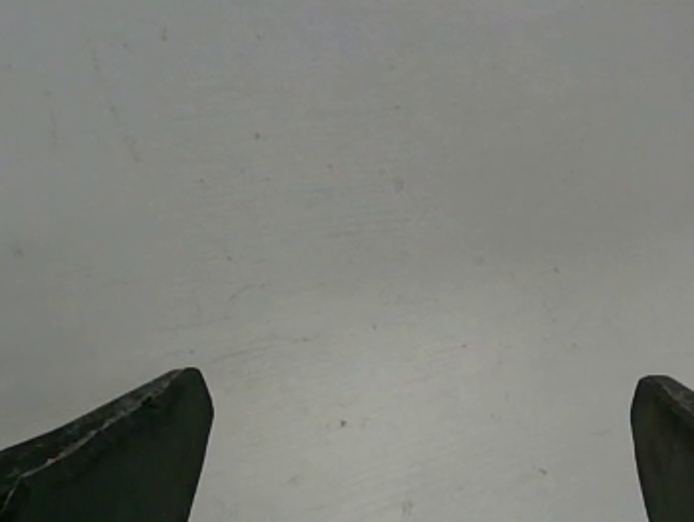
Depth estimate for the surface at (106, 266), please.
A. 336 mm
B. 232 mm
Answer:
A.
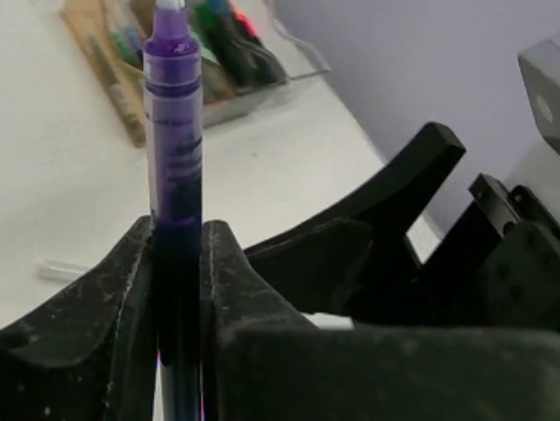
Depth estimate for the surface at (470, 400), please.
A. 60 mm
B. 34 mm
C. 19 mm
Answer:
B.
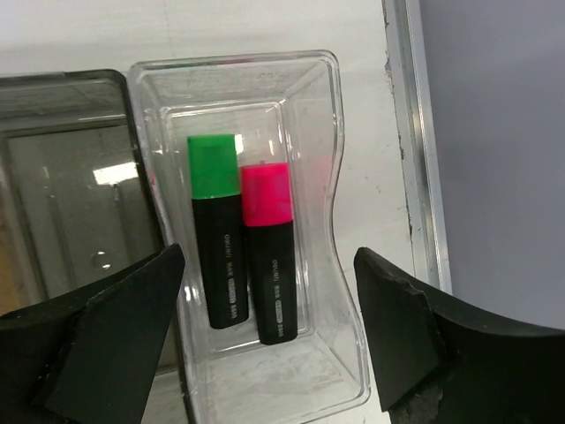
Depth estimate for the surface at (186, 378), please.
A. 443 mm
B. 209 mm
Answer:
B.
